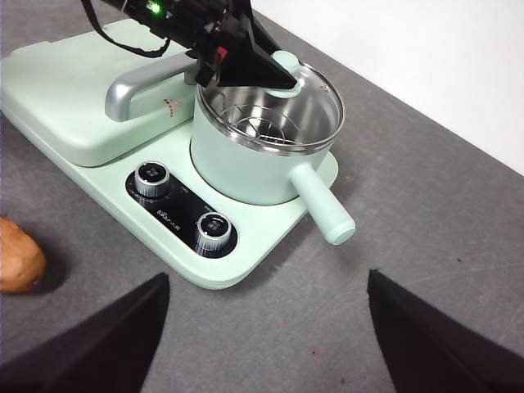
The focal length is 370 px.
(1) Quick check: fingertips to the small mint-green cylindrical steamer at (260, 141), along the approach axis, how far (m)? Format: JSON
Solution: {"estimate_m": 0.226}
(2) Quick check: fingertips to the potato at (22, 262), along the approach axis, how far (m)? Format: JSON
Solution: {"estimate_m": 0.168}
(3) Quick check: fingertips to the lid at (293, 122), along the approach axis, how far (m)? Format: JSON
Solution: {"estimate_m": 0.335}
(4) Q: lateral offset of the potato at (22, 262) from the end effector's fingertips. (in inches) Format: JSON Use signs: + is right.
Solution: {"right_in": -8.2}
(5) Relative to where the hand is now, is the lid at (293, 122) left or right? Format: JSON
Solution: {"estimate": "right"}
